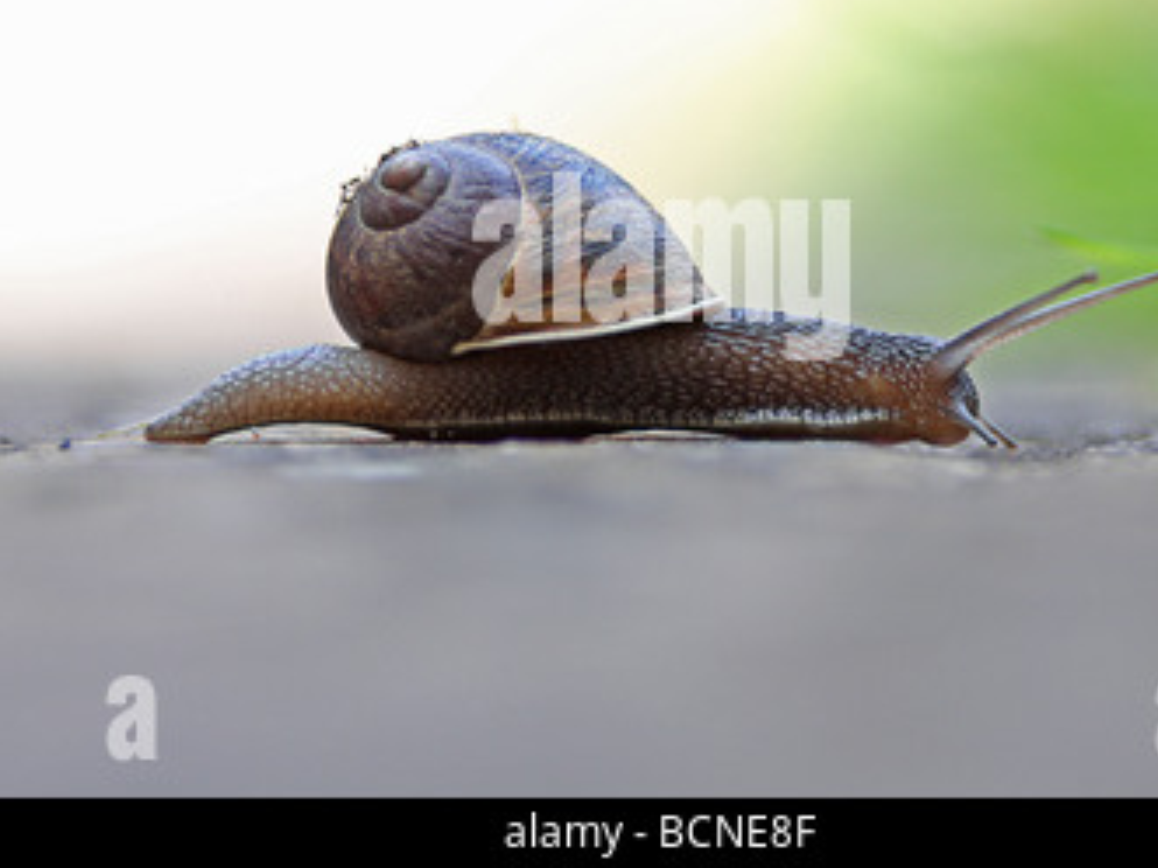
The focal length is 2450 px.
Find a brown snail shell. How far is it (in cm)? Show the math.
Pixel: (467, 260)
Edge pixels: (330, 246), (687, 253)
Size in pixels = √((687 - 330)² + (253 - 246)²) = 357 px
Actual size ≈ 2.8 cm
Distance from the camera = focal length × actual size / size in pixels = 2450 × 2.8 / 357 = 19.2 cm
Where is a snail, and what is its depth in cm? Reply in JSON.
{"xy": [565, 337], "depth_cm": 18.9}
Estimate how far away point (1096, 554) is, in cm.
13.2
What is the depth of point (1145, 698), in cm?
12.1
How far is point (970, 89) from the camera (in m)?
0.187
